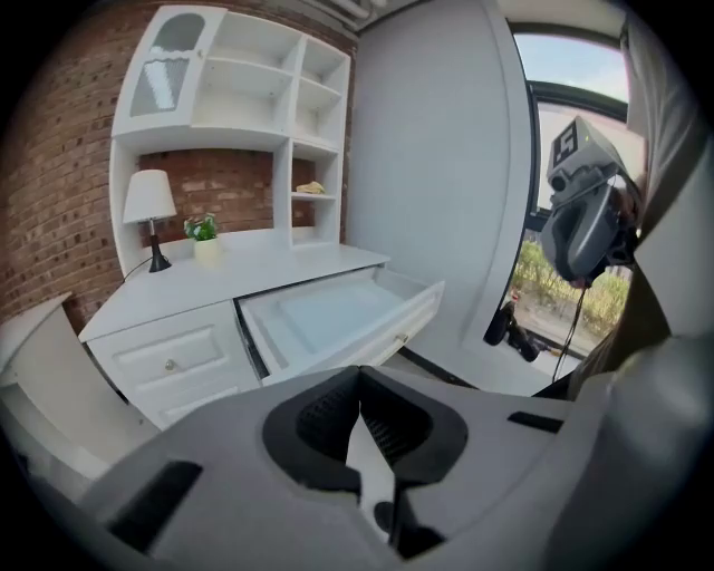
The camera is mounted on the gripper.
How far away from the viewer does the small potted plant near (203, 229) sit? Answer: 50.0 cm
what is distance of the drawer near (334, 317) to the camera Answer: 41.2 cm
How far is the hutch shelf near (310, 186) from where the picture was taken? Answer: 74.7 cm
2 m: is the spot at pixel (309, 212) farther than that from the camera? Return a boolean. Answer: false
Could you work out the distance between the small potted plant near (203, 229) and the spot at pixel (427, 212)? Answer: 105.3 cm
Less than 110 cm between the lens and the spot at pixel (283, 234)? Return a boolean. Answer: true
